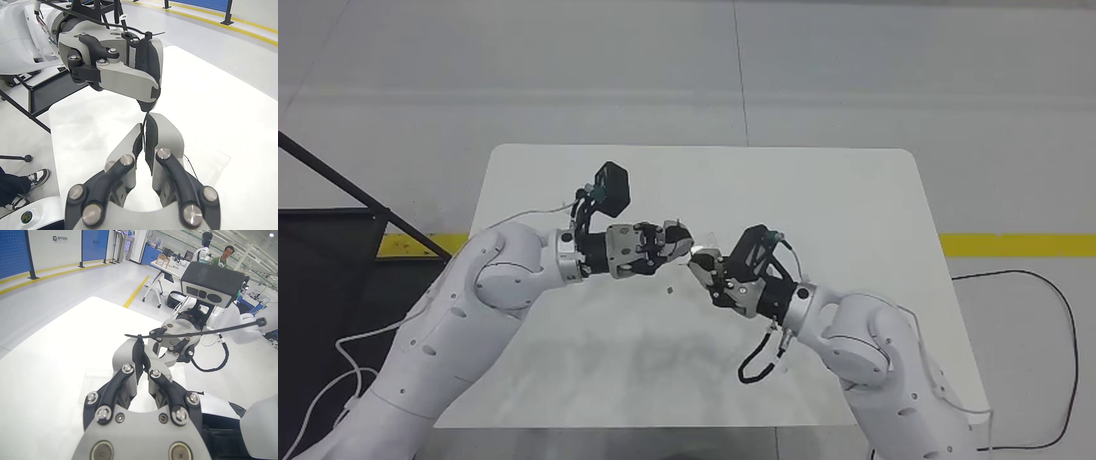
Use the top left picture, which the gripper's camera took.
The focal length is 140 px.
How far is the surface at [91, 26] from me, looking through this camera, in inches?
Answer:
About 5.8 in.
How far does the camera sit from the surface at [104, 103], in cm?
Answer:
Somewhere near 44.6 cm.
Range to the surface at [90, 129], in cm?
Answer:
That's 39.9 cm.
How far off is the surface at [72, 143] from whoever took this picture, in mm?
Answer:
It's about 383 mm away.
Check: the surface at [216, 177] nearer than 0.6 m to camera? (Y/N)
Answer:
Y
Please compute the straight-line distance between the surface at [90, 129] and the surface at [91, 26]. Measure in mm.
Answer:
About 299 mm, straight-line.
